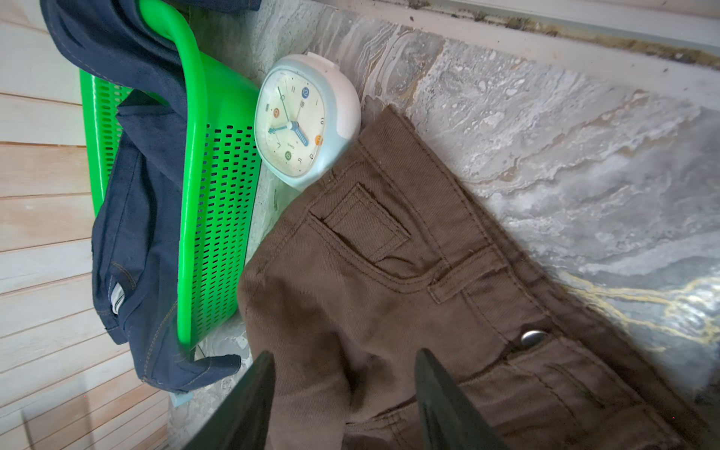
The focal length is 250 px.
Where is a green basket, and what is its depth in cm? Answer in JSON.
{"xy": [221, 150], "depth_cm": 22.5}
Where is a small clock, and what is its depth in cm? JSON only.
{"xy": [308, 104], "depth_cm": 19.5}
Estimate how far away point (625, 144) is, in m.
0.128
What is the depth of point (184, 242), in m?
0.215
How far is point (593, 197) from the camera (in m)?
0.138
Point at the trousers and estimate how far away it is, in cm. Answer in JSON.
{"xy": [386, 269], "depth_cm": 19.9}
